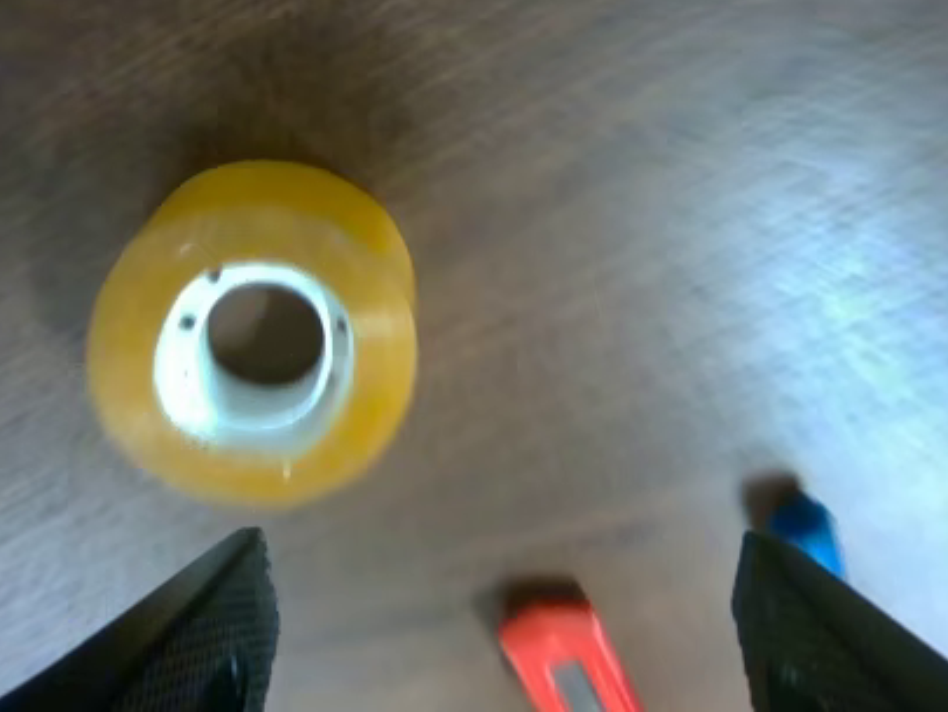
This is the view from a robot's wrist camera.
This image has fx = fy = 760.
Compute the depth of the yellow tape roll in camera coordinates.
10.8 centimeters

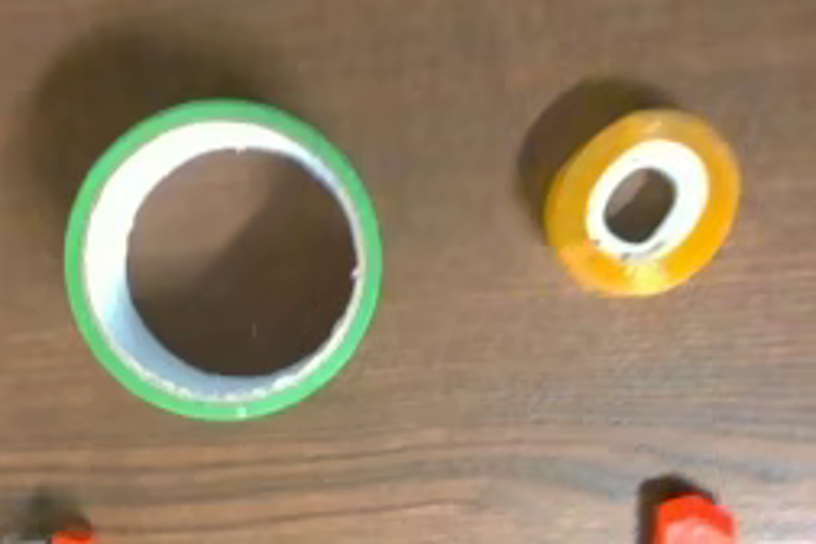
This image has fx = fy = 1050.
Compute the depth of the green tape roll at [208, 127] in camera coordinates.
30.2 centimeters

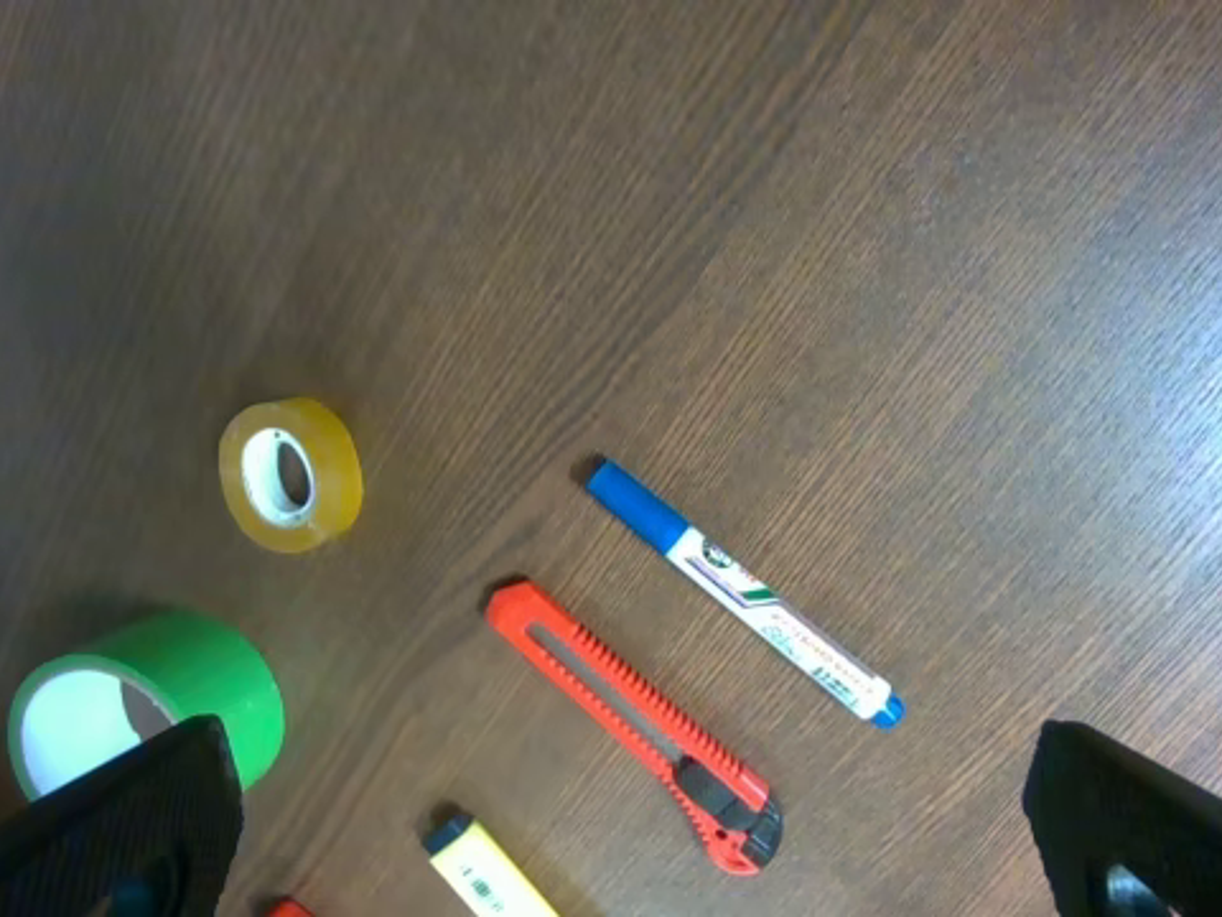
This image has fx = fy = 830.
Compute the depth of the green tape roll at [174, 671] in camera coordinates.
31.9 centimeters

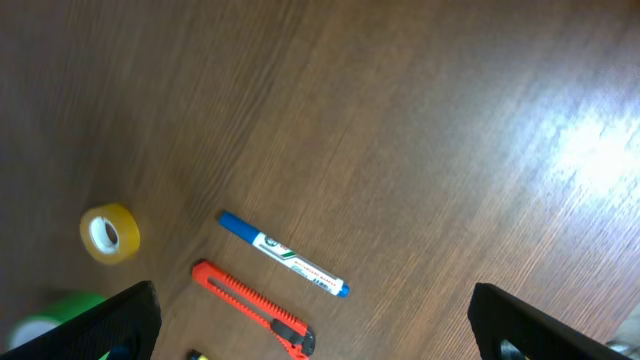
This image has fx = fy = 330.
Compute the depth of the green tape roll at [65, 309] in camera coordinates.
32.7 centimeters

